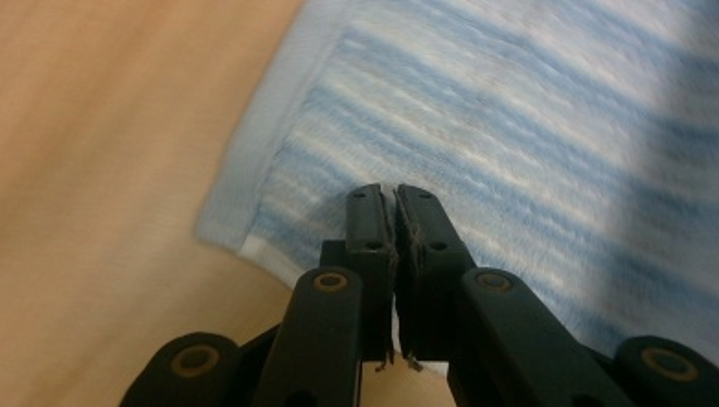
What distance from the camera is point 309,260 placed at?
0.11 m

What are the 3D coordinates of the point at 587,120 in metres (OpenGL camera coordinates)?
(0.068, 0.025, -0.120)

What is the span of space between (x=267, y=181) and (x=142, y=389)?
0.233ft

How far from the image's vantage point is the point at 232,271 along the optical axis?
0.374ft

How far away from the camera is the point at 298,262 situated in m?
0.11

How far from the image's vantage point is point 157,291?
0.371 ft

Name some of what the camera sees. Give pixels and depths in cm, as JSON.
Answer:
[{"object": "towel", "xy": [532, 124], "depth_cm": 11.9}]

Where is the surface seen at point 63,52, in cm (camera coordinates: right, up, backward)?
(-8.8, 4.5, -11.5)

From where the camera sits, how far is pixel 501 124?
0.388 ft

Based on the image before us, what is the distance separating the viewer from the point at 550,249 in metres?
0.12

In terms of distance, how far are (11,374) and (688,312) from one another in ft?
0.61

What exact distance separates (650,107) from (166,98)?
0.470 ft

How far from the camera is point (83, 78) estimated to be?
0.375 feet

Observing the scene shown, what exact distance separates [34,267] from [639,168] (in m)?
0.18

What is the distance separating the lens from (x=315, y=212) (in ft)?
0.36
